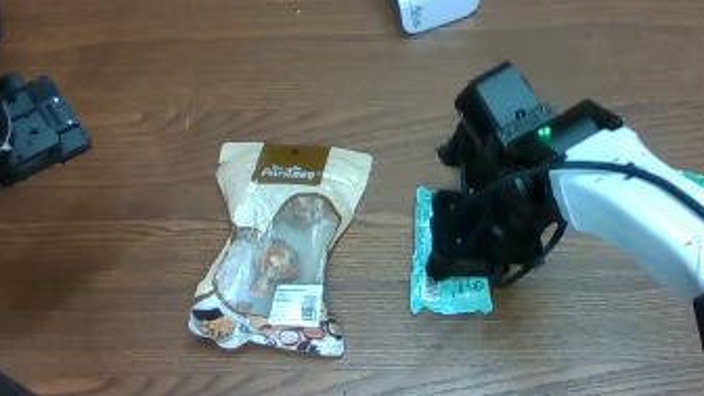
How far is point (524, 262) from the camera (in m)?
0.825
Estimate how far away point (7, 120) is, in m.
0.658
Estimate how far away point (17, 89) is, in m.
0.697
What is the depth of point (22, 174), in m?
0.694
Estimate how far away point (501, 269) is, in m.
0.836
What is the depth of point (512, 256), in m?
0.820
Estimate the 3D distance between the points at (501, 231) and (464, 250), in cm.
4.0
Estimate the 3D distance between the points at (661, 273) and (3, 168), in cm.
45.9
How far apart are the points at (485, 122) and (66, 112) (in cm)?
31.8
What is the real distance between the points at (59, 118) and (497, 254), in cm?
36.0
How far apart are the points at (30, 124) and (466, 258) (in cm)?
34.9
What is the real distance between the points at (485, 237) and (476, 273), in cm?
4.2
